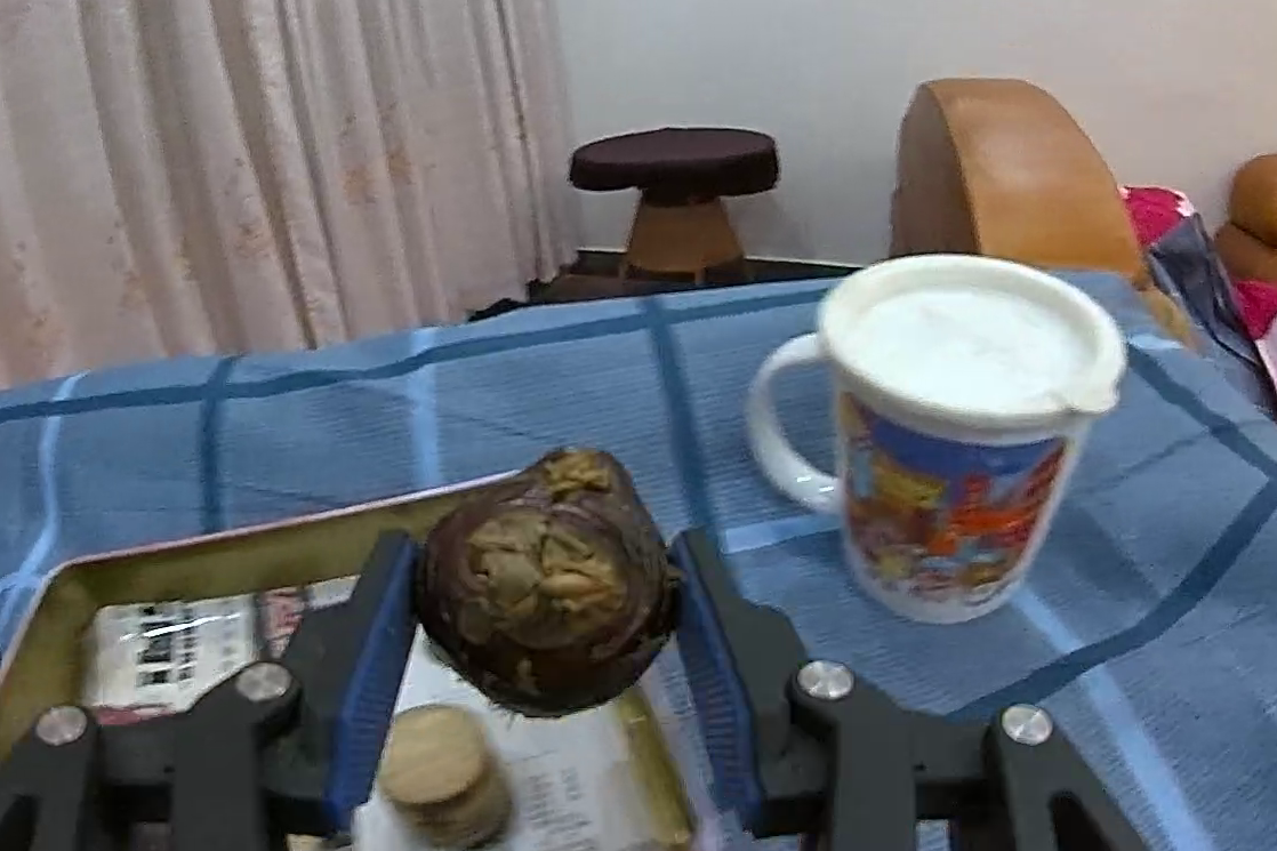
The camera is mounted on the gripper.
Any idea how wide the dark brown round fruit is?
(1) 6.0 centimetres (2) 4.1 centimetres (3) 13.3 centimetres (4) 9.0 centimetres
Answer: (2)
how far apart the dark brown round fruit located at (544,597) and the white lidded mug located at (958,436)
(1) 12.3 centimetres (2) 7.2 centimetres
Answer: (1)
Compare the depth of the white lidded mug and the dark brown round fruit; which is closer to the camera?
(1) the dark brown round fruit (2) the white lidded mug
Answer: (1)
